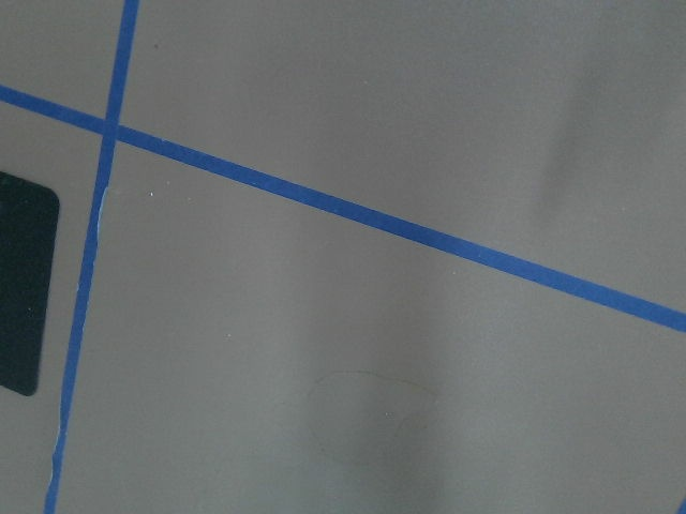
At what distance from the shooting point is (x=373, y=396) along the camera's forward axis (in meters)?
0.31

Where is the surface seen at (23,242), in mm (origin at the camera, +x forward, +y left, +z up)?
(347, 225, 9)

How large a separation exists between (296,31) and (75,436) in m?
0.33

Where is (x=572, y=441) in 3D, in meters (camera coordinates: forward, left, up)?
(0.289, -0.134, -0.109)

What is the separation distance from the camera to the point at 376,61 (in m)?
0.27

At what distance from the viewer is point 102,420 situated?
1.203ft

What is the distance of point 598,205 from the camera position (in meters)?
0.26

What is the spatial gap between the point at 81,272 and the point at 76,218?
0.04 m

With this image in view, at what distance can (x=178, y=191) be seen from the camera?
312 millimetres

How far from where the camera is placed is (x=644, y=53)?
0.783ft

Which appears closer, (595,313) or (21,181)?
(595,313)

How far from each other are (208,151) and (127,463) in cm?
24.4

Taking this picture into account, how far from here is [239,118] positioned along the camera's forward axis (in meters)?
0.29

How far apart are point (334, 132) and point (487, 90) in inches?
3.33

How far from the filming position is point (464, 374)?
295 mm

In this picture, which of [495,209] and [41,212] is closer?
[495,209]

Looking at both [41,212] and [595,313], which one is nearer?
[595,313]

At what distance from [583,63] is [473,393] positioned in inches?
7.49

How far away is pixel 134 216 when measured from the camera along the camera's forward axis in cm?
32.3

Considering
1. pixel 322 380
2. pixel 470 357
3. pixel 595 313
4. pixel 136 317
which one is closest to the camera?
pixel 595 313

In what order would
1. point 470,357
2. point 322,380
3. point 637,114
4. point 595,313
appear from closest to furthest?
point 637,114 < point 595,313 < point 470,357 < point 322,380

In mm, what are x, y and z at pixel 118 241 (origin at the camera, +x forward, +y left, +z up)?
(330, 150, 9)

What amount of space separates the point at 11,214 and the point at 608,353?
15.51 inches
